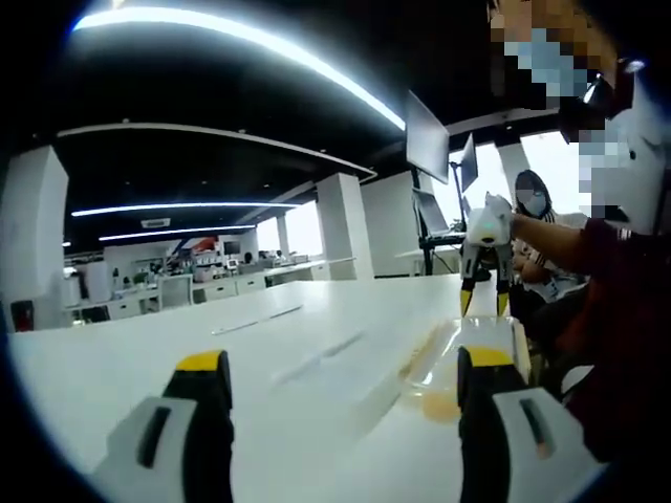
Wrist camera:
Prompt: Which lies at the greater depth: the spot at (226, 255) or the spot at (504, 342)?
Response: the spot at (226, 255)

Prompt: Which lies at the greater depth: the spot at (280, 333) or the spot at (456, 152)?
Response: the spot at (456, 152)

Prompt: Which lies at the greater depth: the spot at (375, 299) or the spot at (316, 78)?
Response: the spot at (316, 78)

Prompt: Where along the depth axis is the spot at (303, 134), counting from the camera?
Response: 3.31 meters

